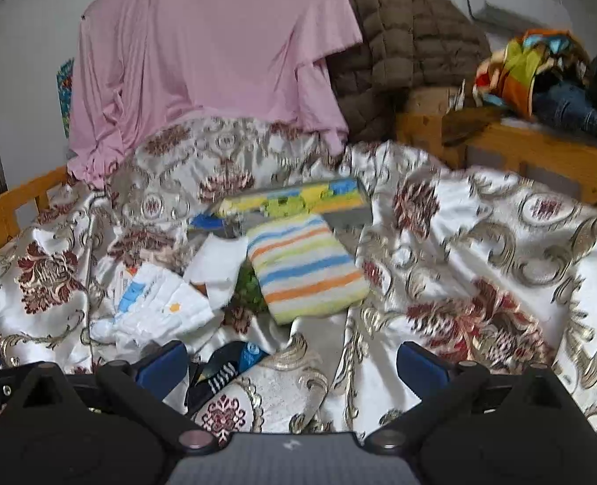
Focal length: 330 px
The range from the camera to the spot at (x=217, y=19) is one hundred ten centimetres.
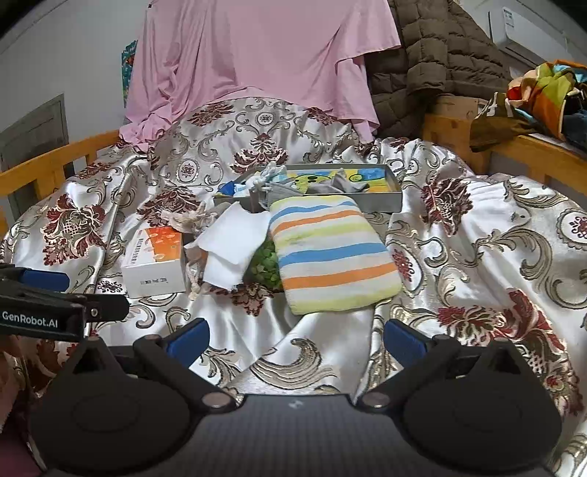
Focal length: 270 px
The range from the camera to the spot at (x=497, y=358) is seven centimetres.
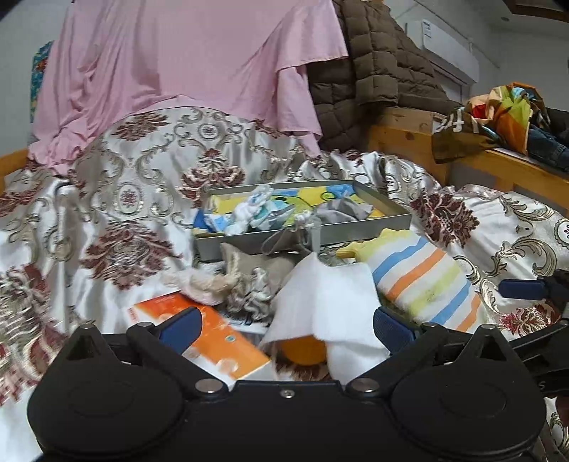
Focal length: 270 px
The range from the camera to the spot at (x=198, y=146) is sixty centimetres.
